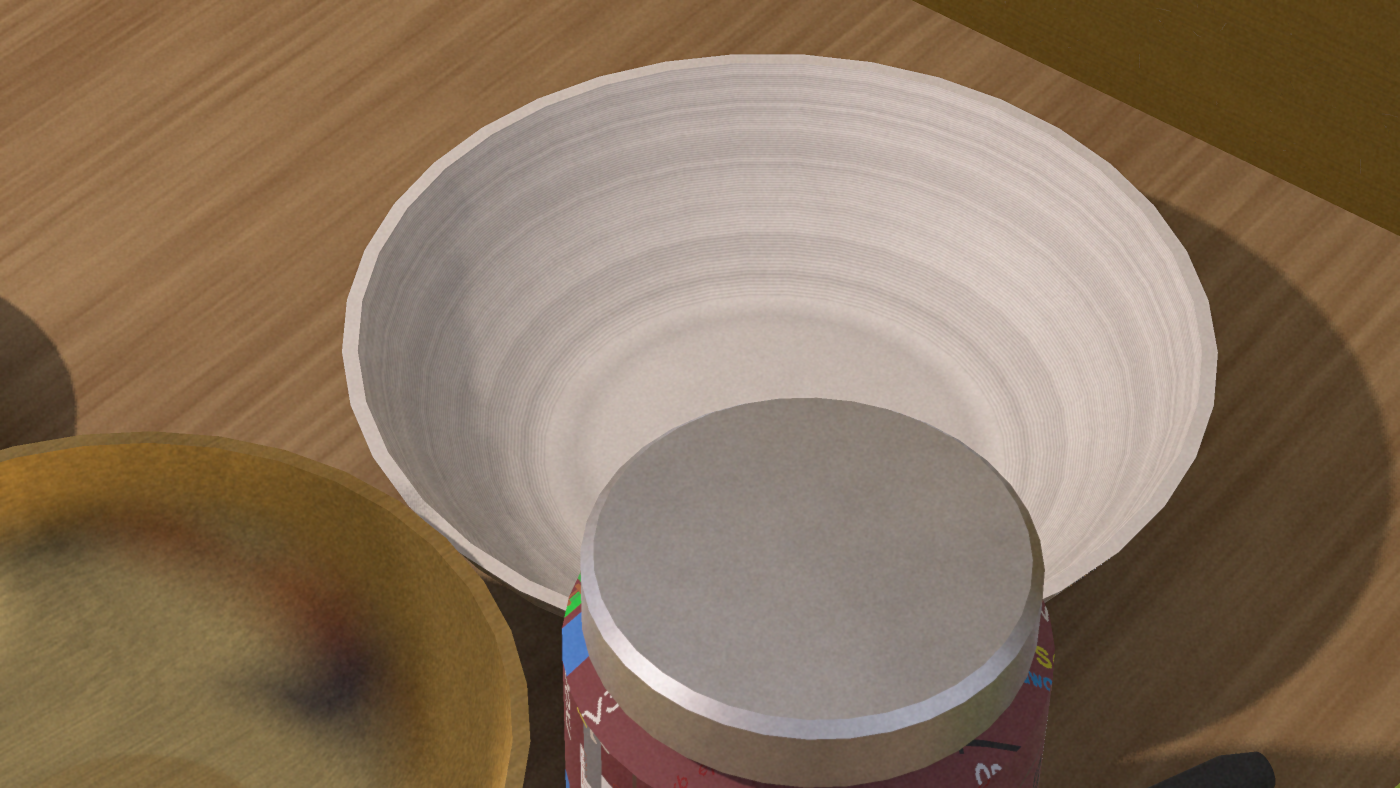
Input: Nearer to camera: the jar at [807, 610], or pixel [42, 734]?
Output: The jar at [807, 610]
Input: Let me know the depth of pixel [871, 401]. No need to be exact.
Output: 27 inches
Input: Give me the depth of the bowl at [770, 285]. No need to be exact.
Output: 27 inches
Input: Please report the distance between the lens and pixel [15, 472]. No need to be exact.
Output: 24 inches
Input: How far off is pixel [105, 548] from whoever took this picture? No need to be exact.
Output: 24 inches
